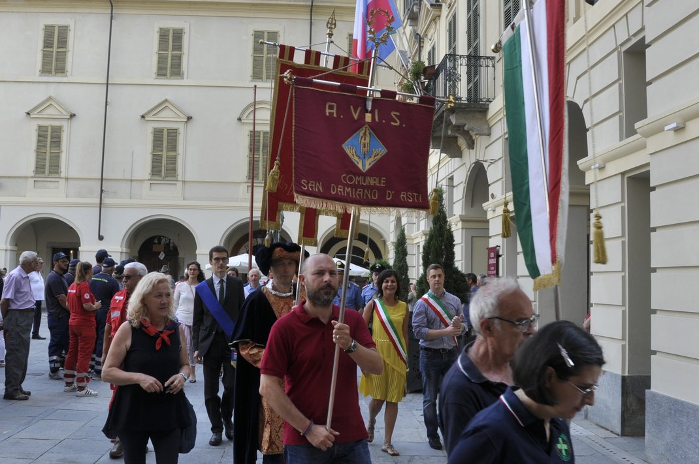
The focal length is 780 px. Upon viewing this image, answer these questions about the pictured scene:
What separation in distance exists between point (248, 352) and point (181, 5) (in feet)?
90.9

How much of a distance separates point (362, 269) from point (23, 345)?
10192mm

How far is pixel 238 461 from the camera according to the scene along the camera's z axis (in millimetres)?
5500

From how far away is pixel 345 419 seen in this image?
4113 millimetres

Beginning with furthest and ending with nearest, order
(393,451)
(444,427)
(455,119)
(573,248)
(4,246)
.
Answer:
(4,246)
(455,119)
(573,248)
(393,451)
(444,427)

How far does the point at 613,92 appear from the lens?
952 cm

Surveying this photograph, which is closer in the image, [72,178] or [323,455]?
[323,455]

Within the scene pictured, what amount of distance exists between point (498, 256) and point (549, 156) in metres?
10.4

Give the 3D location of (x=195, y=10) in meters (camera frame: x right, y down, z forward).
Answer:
(-6.07, -8.74, 30.76)

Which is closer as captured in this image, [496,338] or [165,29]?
[496,338]

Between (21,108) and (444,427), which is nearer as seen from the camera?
(444,427)

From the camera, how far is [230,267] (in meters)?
19.0

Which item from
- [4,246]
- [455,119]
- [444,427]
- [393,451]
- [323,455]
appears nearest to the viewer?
[444,427]

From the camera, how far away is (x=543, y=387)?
2.44m

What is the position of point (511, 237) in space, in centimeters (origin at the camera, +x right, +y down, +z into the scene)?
(290, 9, 1396)

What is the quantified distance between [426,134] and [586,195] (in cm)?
738

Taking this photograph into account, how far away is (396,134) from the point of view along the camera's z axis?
16.3ft

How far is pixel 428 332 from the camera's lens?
26.3ft

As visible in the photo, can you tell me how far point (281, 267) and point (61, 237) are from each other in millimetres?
29364

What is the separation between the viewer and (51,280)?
12985 mm

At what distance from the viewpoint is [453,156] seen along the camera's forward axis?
1790cm

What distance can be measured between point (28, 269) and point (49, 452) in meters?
4.18

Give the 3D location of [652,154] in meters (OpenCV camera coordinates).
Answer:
(2.98, -0.76, 7.60)
